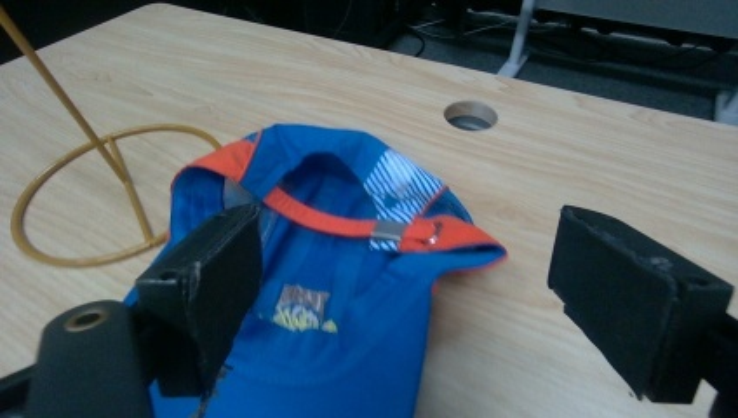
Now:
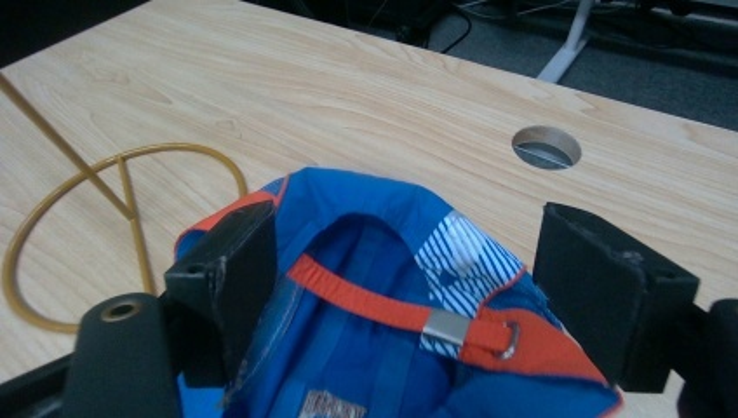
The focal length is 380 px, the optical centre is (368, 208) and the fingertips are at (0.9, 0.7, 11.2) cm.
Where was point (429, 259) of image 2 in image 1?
[374, 185]
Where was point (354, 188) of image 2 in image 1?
[314, 136]
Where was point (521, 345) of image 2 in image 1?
[442, 235]
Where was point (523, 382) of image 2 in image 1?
[443, 255]
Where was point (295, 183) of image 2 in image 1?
[267, 135]
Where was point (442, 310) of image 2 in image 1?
[386, 222]
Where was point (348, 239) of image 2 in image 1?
[314, 181]
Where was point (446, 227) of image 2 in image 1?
[386, 159]
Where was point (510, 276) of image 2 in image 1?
[435, 191]
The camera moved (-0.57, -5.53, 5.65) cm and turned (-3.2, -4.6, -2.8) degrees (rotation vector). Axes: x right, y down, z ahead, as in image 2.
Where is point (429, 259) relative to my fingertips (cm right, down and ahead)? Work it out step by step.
In image 1: (374, 185)
Lens distortion: small
With the camera's turn undone = (374, 185) rotated by (3.2, 4.6, 2.8) degrees = (406, 165)
Disparity in y = 165 - 259 = -94 px
Pixels from centre = 165 - 208 = -43 px
Depth = (focal length * move down - pixels from centre * move ahead) / disparity = (380 * (-5.53) - (-43) * 5.65) / (-94) = (-2101.4 - (-242.95)) / (-94) = -1858.45 / (-94) = 19.8 cm
Right of the camera = (x - centre x) * depth / focal length = (429 - 368) * 19.8 / 380 = 3.2 cm
Down from the camera = (y - centre y) * depth / focal length = (259 - 208) * 19.8 / 380 = 2.7 cm
Offset = (right, down, depth) - fingertips = (3.2, 2.7, 19.8) - (0.9, 0.7, 11.2) = (2.3, 2.0, 8.6) cm
Is that point where the fingertips would close? no
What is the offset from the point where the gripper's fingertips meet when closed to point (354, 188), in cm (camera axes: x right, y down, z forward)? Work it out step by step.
In image 1: (314, 136)
Lens distortion: small
With the camera's turn undone = (314, 136) rotated by (3.2, 4.6, 2.8) degrees = (348, 113)
Disparity in y = 113 - 188 = -75 px
Pixels from centre = 113 - 208 = -95 px
Depth = (focal length * move down - pixels from centre * move ahead) / disparity = (380 * (-5.53) - (-95) * 5.65) / (-75) = (-2101.4 - (-536.75)) / (-75) = -1564.65 / (-75) = 20.9 cm
Right of the camera = (x - centre x) * depth / focal length = (354 - 368) * 20.9 / 380 = -0.8 cm
Down from the camera = (y - centre y) * depth / focal length = (188 - 208) * 20.9 / 380 = -1.1 cm
Offset = (right, down, depth) - fingertips = (-0.8, -1.1, 20.9) - (0.9, 0.7, 11.2) = (-1.7, -1.8, 9.7) cm
Is that point where the fingertips would close? no
